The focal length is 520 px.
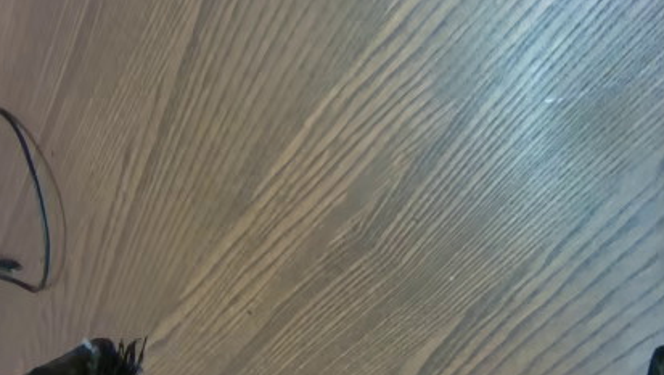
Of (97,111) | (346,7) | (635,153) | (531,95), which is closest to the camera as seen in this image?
(635,153)

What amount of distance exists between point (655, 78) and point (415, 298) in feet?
0.641

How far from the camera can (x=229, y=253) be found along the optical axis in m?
0.431

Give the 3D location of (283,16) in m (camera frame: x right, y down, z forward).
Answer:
(-0.031, -0.112, 0.348)

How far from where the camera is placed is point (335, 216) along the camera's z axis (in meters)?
0.364

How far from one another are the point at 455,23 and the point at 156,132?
266mm

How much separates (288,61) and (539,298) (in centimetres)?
22.0

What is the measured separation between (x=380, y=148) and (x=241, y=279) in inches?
6.77

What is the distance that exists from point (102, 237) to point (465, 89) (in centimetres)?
38.4

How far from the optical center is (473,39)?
0.926ft

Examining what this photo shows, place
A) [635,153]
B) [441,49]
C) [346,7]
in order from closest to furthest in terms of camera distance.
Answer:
[635,153] → [441,49] → [346,7]

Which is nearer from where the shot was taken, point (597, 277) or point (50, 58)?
point (597, 277)

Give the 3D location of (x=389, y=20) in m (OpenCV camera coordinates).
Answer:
(0.035, -0.100, 0.307)

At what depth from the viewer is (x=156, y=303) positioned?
499mm

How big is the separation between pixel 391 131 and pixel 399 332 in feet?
0.457

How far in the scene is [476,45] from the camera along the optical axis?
0.926ft

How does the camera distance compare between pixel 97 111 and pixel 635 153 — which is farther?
pixel 97 111

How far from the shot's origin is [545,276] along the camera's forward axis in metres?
0.292

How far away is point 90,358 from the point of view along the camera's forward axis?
3.51 inches

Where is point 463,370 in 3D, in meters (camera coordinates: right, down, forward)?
(0.087, 0.121, 0.337)

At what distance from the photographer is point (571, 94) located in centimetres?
26.1

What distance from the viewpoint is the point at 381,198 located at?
0.340 meters
